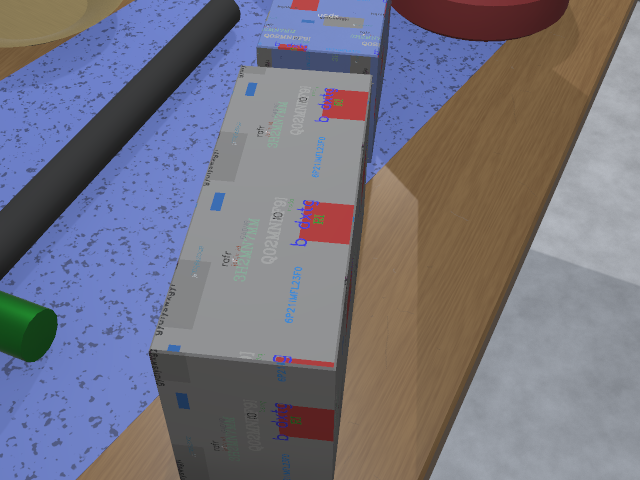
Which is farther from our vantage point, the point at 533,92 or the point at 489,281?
the point at 533,92

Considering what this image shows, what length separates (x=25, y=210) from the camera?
0.43m

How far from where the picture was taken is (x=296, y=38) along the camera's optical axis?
1.466 feet

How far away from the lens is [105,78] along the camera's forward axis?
551mm

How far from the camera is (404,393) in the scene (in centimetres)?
37.8

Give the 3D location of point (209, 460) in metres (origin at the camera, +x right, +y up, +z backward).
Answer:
(-0.045, -0.090, -0.327)

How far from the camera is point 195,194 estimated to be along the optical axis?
1.546ft

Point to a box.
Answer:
[268,282]

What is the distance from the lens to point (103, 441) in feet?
1.18

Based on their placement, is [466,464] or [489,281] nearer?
[489,281]

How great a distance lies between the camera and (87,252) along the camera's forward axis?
0.44 meters

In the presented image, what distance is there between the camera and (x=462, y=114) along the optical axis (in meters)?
0.53

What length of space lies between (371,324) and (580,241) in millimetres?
968

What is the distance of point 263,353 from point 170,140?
262mm

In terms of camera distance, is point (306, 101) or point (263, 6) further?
point (263, 6)

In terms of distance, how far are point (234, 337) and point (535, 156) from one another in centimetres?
28.4

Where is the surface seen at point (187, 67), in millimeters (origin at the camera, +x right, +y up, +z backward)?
(-88, 114, -534)

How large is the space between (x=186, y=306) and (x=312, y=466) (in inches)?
3.39
